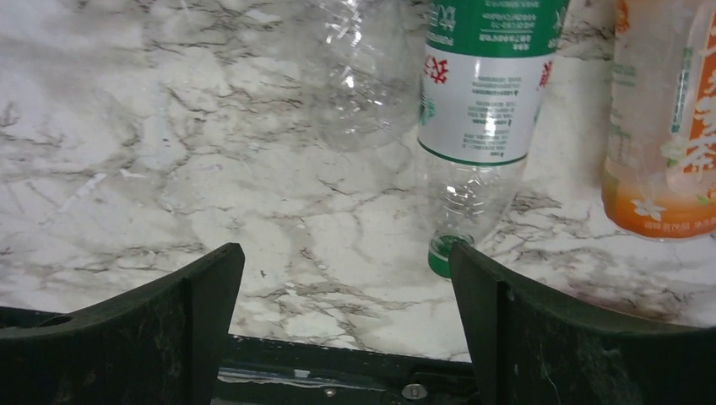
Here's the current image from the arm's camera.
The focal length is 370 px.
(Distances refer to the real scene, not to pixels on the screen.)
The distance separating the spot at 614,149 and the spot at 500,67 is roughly 11 cm.
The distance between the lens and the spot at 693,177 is 19 cm.
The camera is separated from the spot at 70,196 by 28 cm.
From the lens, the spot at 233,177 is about 27 cm away.
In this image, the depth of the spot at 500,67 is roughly 16 cm.
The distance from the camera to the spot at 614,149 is 22 cm.
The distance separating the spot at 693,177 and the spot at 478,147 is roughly 12 cm.
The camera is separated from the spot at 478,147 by 18 cm.
